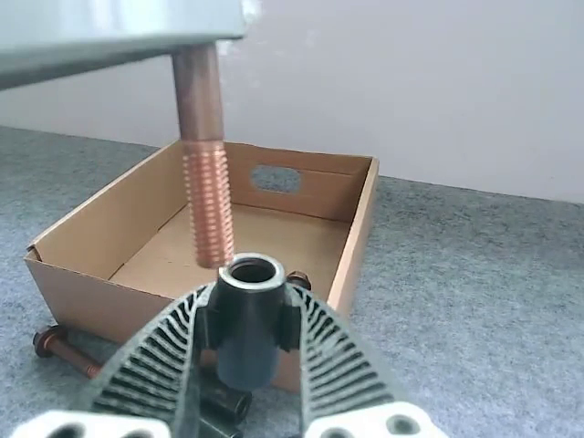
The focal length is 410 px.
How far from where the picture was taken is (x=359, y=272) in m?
0.321

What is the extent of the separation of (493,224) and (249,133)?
0.893ft

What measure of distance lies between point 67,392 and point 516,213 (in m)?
0.384

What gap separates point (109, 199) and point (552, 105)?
376 mm

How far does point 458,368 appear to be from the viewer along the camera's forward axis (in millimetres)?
247

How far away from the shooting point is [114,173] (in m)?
0.473

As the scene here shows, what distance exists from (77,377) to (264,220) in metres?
0.195

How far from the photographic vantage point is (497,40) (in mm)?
354

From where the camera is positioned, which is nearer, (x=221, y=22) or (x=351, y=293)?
(x=221, y=22)

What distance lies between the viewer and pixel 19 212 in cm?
41.3

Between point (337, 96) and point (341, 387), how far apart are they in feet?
1.234

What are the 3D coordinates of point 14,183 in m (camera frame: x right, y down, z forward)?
(-0.302, -0.031, 0.464)

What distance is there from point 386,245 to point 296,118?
0.600 ft

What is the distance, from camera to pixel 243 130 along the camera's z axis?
0.483 m

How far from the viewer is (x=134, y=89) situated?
50.3 centimetres

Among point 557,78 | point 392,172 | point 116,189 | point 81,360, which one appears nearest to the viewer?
point 81,360

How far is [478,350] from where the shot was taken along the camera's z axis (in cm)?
25.7

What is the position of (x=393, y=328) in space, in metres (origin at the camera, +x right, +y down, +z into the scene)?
(0.072, 0.076, 0.273)

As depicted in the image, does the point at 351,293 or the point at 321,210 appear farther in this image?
the point at 321,210

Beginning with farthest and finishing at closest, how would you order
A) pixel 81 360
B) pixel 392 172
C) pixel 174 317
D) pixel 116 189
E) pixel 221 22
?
pixel 392 172, pixel 116 189, pixel 81 360, pixel 174 317, pixel 221 22

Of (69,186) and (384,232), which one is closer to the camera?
(384,232)

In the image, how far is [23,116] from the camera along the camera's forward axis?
59.0 centimetres

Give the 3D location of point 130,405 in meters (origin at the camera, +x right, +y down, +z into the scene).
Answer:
(-0.029, 0.037, 0.079)
